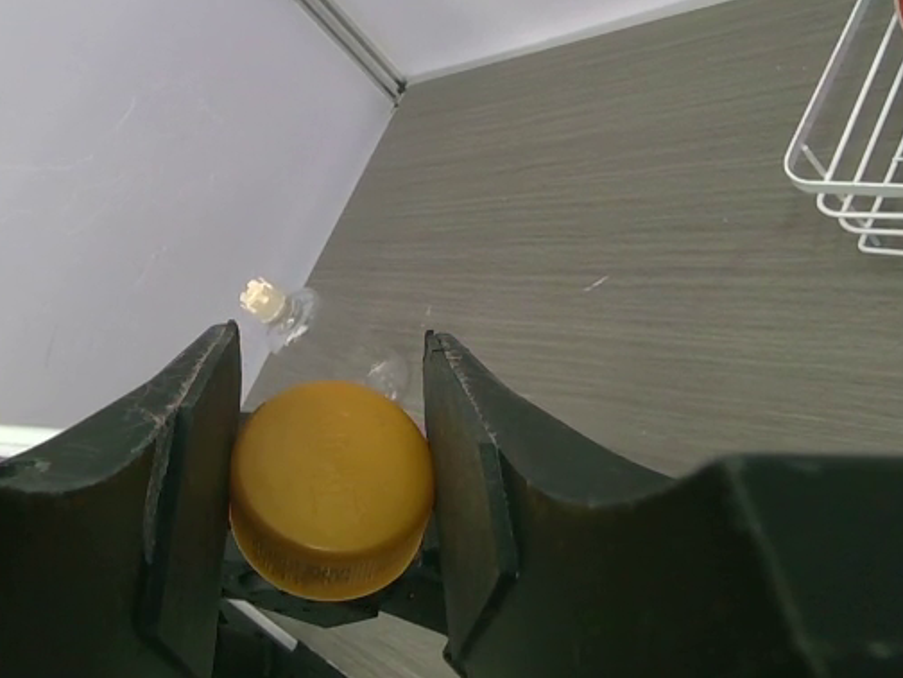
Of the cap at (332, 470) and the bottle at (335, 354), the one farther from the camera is the bottle.
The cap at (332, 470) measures 3.5 cm across.
